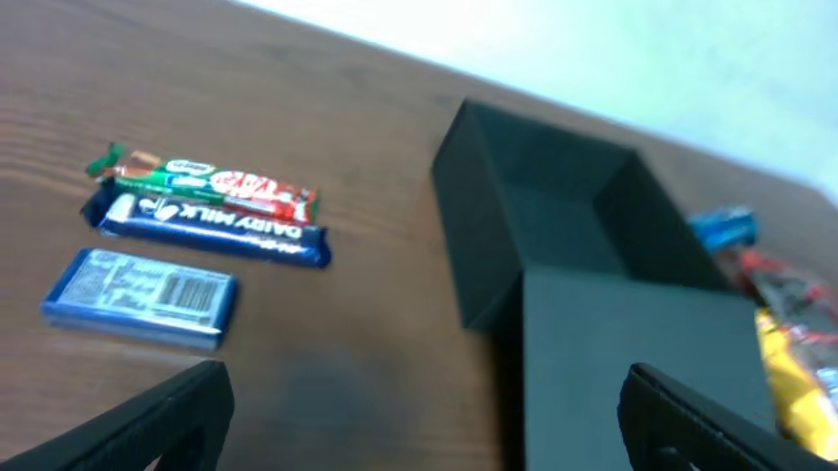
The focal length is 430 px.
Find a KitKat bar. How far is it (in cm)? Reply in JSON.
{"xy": [144, 172], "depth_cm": 26.7}
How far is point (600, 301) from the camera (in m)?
0.26
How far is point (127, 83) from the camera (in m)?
0.34
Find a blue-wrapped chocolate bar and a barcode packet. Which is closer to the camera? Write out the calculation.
Blue-wrapped chocolate bar: at (166, 220), depth ≈ 25.2 cm
Barcode packet: at (123, 295), depth ≈ 20.8 cm
Comparison: 20.8 < 25.2
Closer to the camera: barcode packet
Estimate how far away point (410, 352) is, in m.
0.27
